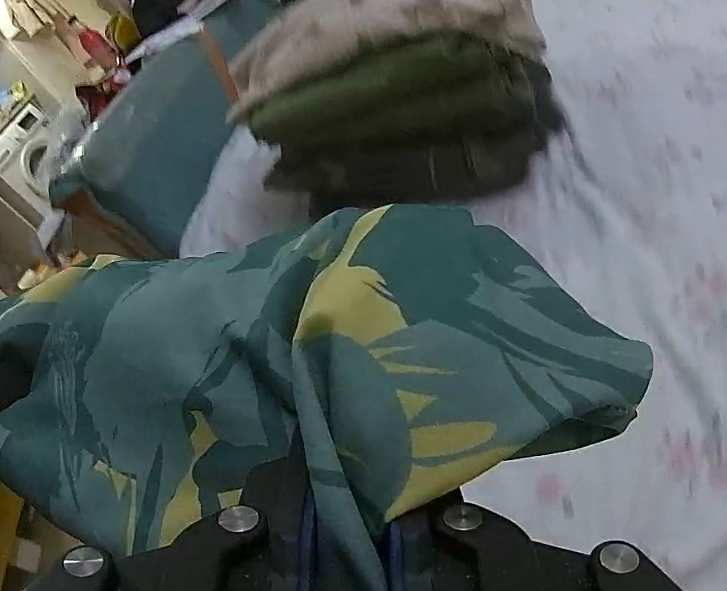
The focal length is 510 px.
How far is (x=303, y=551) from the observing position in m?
0.075

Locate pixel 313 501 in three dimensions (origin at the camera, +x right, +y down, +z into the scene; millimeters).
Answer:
(-9, 38, 88)

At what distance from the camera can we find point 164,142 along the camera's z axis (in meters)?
0.676

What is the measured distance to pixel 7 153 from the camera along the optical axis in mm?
2234

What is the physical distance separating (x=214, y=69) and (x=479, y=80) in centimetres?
63.8

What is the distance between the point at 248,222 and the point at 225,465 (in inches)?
20.50

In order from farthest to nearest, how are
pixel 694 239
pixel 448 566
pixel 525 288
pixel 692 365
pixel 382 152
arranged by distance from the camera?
pixel 382 152, pixel 694 239, pixel 692 365, pixel 525 288, pixel 448 566

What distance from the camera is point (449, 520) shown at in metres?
0.079

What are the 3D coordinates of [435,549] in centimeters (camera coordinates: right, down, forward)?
(1.2, 4.1, 7.5)

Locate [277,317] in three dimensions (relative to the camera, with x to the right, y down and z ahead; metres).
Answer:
(-0.020, 0.005, 0.120)

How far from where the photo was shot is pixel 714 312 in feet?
0.898

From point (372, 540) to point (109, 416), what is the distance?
102 mm

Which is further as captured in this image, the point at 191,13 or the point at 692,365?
the point at 191,13

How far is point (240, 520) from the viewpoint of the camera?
77mm

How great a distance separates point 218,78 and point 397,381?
35.08 inches

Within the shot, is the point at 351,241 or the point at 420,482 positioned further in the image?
the point at 351,241

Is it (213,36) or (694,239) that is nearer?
(694,239)

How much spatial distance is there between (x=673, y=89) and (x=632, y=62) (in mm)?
72

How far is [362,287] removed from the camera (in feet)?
0.351

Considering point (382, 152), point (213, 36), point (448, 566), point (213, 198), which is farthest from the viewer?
point (213, 36)

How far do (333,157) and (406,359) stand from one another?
42.5 centimetres

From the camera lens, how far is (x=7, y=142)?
224.6 centimetres

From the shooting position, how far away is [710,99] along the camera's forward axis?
14.39 inches
